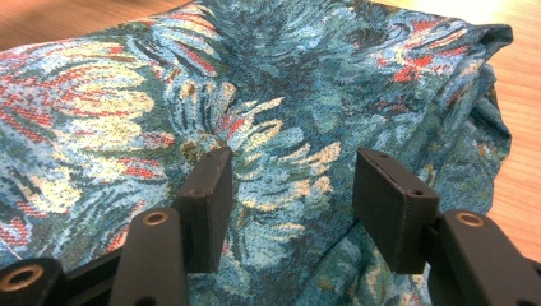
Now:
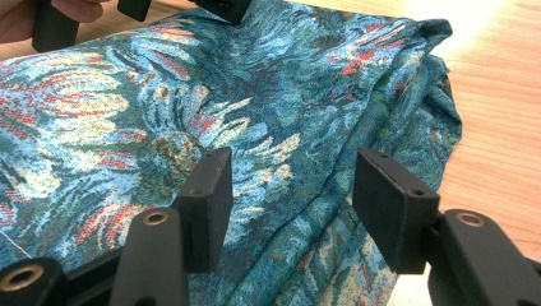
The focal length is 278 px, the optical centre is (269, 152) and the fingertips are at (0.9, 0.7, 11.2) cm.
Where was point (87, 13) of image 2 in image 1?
out of view
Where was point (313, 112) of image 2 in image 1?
[355, 120]
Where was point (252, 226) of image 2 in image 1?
[294, 246]
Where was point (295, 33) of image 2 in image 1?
[328, 22]
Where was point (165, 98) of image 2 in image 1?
[192, 97]
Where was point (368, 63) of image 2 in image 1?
[424, 70]
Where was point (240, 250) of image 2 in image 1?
[282, 275]
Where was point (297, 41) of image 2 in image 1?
[331, 32]
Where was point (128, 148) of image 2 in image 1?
[155, 155]
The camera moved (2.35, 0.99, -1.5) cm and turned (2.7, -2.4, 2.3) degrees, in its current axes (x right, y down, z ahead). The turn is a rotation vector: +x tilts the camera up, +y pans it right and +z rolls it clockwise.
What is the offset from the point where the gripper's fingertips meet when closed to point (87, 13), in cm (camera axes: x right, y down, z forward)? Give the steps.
In image 1: out of view, so can't triangulate
Depth ≈ 20.2 cm
Right of the camera ≈ -13.4 cm
Down from the camera ≈ -10.2 cm
From the fingertips = (right, down, depth) - fingertips = (-13.4, -10.2, 20.2) - (0.9, 0.7, 11.2) = (-14.3, -10.9, 9.0) cm
Would closing now pinch that exact spot? no
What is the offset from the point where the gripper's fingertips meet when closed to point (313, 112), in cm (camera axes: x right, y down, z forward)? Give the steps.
In image 1: (355, 120)
Lens distortion: small
Corrected for the turn = (355, 120) rotated by (-2.7, 2.4, -2.3) degrees = (366, 129)
Parallax in x = 366 - 313 = 53 px
Pixels from centre = 366 - 269 = 97 px
Depth = (focal length * move right - pixels from centre * move ahead) / parallax = (278 * 2.35 - 97 * (-1.5)) / 53 = (653.3 - (-145.5)) / 53 = 798.8 / 53 = 15.1 cm
Right of the camera = (x - centre x) * depth / focal length = (313 - 269) * 15.1 / 278 = 2.4 cm
Down from the camera = (y - centre y) * depth / focal length = (112 - 152) * 15.1 / 278 = -2.2 cm
From the fingertips = (right, down, depth) - fingertips = (2.4, -2.2, 15.1) - (0.9, 0.7, 11.2) = (1.5, -2.9, 3.9) cm
Would closing now pinch that exact spot? no
